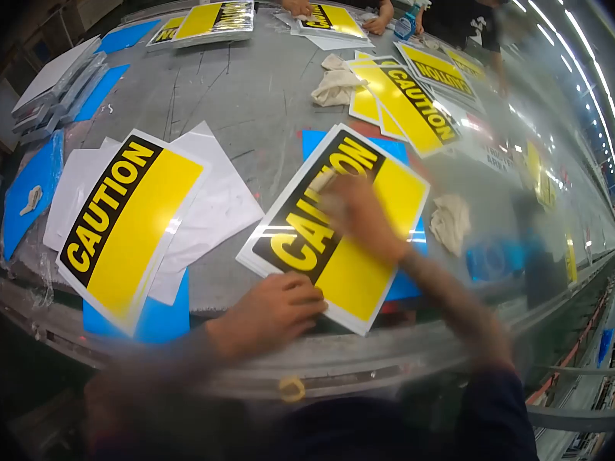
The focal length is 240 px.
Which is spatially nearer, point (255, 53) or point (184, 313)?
point (184, 313)

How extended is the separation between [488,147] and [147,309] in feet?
3.37

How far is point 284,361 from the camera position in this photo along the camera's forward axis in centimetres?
32.2

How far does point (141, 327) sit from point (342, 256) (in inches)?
14.50

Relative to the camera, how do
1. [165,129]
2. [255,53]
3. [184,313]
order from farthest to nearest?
[255,53], [165,129], [184,313]

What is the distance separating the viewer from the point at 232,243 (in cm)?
38.0

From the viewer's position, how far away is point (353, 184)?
381mm

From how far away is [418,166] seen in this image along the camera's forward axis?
0.50m

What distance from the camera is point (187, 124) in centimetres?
42.6

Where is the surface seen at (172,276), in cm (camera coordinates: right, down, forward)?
(-22.3, 7.5, 33.8)

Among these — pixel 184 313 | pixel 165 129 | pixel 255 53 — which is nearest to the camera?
pixel 184 313

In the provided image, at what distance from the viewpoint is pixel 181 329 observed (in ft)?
1.03

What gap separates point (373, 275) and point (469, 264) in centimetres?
27.4

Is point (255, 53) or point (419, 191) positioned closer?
point (419, 191)

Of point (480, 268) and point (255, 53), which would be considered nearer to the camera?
point (480, 268)

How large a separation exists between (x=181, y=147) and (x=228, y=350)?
38.0 centimetres

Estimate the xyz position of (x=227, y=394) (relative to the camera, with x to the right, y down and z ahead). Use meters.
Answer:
(-0.123, 0.250, 0.281)

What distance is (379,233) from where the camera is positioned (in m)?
0.36

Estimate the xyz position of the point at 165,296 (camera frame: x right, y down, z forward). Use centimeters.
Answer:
(-23.0, 10.7, 32.1)

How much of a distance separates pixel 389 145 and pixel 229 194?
14.43 inches

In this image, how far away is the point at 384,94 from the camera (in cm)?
55.0

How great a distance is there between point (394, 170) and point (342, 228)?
0.642ft

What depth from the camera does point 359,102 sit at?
518mm
